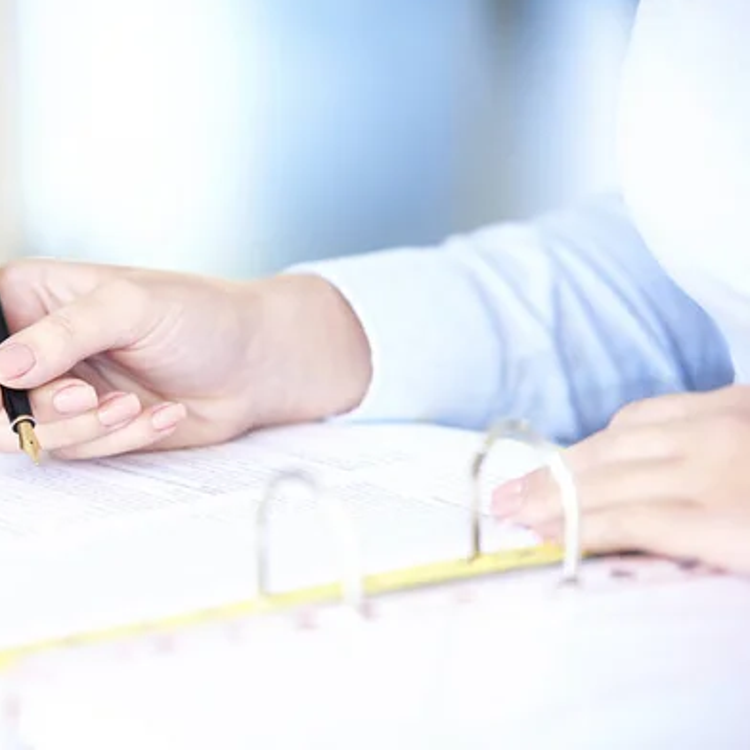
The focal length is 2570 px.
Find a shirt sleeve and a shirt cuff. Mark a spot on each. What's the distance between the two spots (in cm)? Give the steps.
Shirt sleeve: at (527, 324), depth ≈ 109.7 cm
Shirt cuff: at (421, 335), depth ≈ 106.9 cm
Offset in the image plane ≈ 4.8 cm
Depth offset = 109.7 - 106.9 = 2.8 cm
Straight-line distance = √(offset in the image plane² + depth offset²) = √(4.8² + 2.8²) = 5.6 cm
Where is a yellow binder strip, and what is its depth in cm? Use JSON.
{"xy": [272, 603], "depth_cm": 76.6}
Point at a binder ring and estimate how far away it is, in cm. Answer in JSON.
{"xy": [555, 473], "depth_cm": 78.8}
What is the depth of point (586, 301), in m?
1.12
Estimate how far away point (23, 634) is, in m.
0.76
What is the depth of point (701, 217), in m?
0.96
